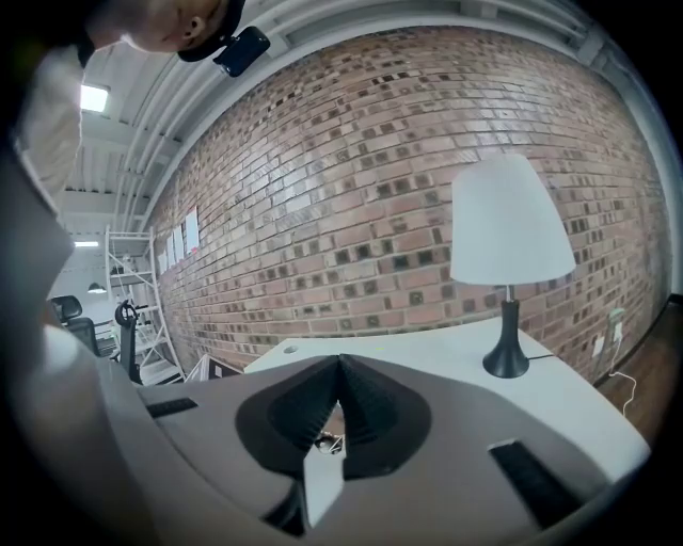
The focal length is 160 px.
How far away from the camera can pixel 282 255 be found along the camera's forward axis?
0.613 m

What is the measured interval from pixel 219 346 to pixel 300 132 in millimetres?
1279

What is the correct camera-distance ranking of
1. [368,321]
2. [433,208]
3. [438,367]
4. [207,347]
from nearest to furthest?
[438,367], [433,208], [368,321], [207,347]

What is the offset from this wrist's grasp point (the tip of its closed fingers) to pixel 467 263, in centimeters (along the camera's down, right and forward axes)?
(-6.5, 18.2, 8.2)

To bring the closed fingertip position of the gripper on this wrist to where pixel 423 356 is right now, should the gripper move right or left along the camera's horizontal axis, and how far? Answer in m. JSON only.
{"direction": "right", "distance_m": 0.200}

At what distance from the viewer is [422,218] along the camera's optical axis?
44.2 centimetres

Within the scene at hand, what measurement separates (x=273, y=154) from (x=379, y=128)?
455 mm

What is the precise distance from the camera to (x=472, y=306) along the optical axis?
0.409 m

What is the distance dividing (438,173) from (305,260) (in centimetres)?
53.4

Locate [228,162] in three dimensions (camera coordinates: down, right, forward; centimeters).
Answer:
(-61.5, -62.2, 68.9)

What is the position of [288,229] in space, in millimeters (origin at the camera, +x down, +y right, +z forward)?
(-165, -199, 593)

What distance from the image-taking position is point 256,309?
0.688 m

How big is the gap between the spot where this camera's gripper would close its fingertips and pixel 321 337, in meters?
0.526

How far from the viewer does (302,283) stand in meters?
0.594

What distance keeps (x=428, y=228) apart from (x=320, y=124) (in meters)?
0.582

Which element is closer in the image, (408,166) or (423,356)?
(423,356)

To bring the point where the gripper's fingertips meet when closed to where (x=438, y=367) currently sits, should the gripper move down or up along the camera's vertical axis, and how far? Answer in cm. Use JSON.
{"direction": "down", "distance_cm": 14.3}

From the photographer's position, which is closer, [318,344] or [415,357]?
[415,357]

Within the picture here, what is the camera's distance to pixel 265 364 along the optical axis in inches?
17.83

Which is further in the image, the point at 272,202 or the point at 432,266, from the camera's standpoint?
the point at 272,202

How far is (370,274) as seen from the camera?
0.510 m

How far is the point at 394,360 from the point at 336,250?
0.375 meters

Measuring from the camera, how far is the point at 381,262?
0.495 metres

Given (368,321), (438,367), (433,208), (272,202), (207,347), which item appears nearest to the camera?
(438,367)

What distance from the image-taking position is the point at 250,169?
0.637 m

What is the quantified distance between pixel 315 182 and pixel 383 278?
41.8 centimetres

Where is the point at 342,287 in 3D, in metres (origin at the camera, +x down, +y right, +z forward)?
(0.050, 0.005, 0.545)
